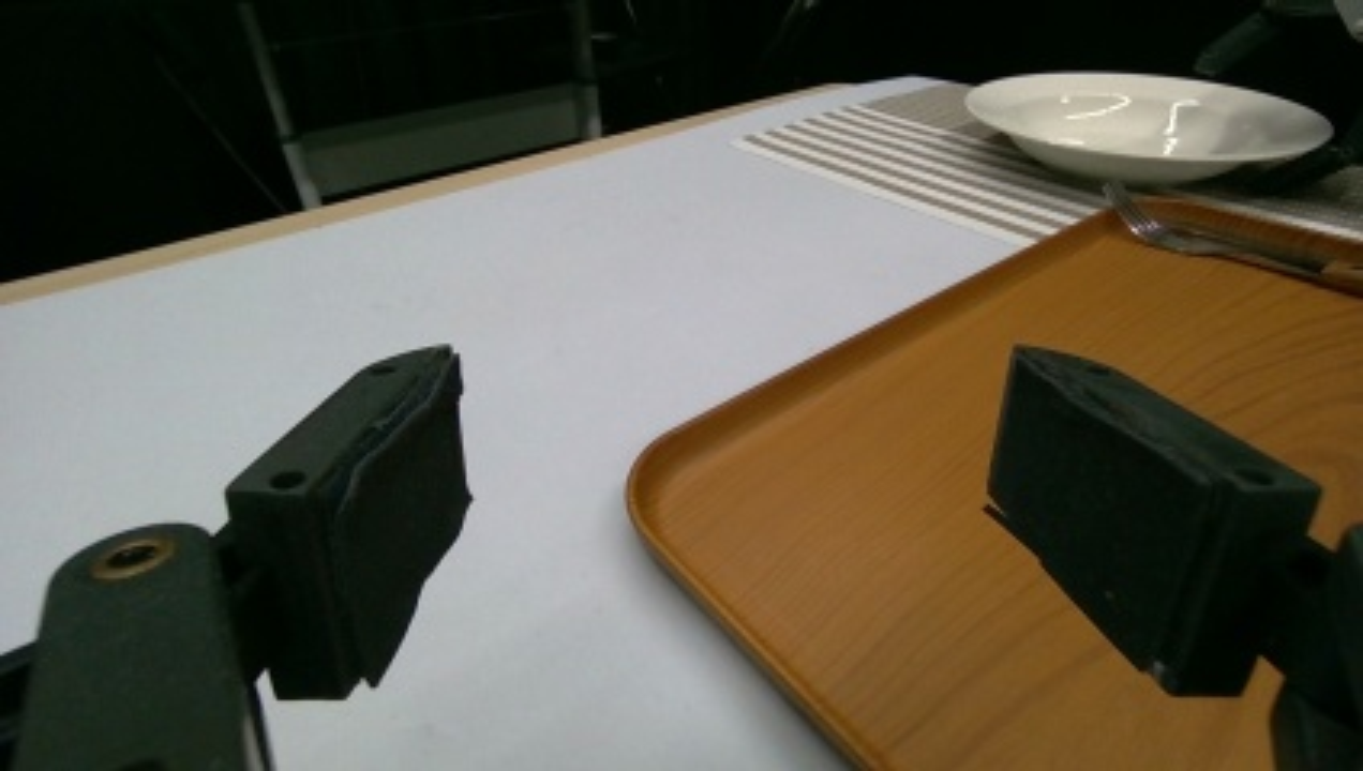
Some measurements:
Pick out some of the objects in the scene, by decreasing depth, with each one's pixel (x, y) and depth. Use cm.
striped placemat: [920, 149], 51.9 cm
white bowl: [1110, 126], 51.8 cm
silver fork: [1342, 274], 33.1 cm
brown wooden tray: [830, 515], 22.3 cm

